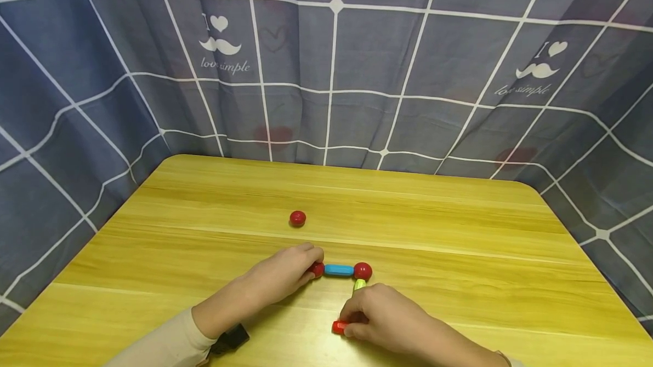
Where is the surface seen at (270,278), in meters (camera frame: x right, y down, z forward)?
(-0.077, 0.144, 0.348)

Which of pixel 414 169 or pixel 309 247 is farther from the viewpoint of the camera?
pixel 414 169

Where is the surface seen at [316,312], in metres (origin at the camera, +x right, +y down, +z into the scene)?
(-0.017, 0.236, 0.422)

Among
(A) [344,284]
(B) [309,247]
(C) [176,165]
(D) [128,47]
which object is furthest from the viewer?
(C) [176,165]

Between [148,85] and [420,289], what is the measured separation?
2.492 feet

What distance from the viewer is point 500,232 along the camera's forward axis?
0.57 meters

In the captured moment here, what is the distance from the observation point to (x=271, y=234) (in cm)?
52.7

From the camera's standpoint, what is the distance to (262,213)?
22.02 inches

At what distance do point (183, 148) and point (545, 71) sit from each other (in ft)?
2.80

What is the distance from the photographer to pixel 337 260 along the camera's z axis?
488 millimetres

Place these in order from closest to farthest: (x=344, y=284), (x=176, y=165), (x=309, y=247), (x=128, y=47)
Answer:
(x=309, y=247)
(x=344, y=284)
(x=128, y=47)
(x=176, y=165)

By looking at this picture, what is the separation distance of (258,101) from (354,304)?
487 mm

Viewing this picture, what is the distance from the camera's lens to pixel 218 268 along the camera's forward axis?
46.4 centimetres

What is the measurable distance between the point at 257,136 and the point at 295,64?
22.3cm

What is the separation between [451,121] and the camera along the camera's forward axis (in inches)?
22.70

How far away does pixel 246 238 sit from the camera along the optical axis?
1.687 ft

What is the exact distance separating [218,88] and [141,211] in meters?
0.34

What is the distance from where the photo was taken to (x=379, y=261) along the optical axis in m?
0.50

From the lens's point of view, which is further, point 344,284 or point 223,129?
point 223,129

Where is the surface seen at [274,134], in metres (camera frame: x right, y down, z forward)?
(-0.132, -0.140, 0.641)

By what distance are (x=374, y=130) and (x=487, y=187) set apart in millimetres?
358

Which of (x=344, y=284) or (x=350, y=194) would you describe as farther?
(x=350, y=194)

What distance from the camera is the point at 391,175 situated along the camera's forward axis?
690mm
